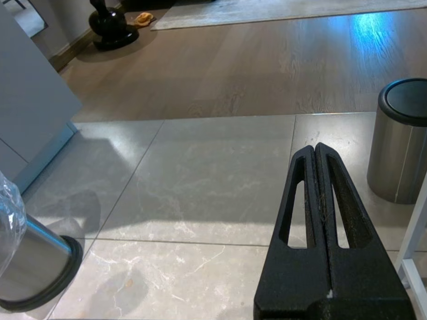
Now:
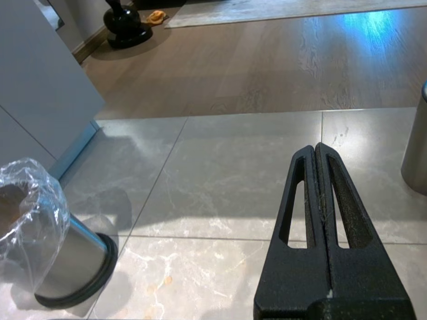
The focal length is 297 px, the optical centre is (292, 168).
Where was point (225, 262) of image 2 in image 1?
[185, 266]
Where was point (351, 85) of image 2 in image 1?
[327, 89]
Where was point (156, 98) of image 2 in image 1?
[136, 101]
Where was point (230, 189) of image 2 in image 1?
[197, 193]
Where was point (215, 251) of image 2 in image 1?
[178, 254]
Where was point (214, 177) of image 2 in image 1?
[184, 180]
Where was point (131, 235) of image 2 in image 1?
[98, 238]
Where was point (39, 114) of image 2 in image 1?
[9, 117]
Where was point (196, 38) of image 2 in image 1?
[180, 41]
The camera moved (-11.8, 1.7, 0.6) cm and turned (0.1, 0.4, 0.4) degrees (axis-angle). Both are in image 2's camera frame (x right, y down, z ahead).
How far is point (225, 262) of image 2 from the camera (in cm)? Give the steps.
Match in image 1: (185, 266)
Lens distortion: small
Corrected for the turn = (185, 266) rotated by (-0.1, -0.4, -0.4) degrees = (183, 268)
Disparity in x = 183 - 225 = -42 px
Pixels from centre = 183 - 292 = -109 px
Depth = (focal length * move right - pixels from centre * move ahead) / disparity = (297 * (-11.8) - (-109) * 0.6) / (-42) = (-3504.6 - (-65.4)) / (-42) = -3439.2 / (-42) = 81.9 cm
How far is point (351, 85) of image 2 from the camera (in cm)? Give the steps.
Match in image 1: (327, 89)
Lens distortion: small
Corrected for the turn = (327, 89) rotated by (-0.1, -0.4, -0.4) degrees = (324, 89)
Disparity in x = 324 - 351 = -27 px
Pixels from centre = 324 - 292 = 32 px
Depth = (focal length * move right - pixels from centre * move ahead) / disparity = (297 * (-11.8) - 32 * 0.6) / (-27) = (-3504.6 - 19.2) / (-27) = -3523.8 / (-27) = 130.5 cm
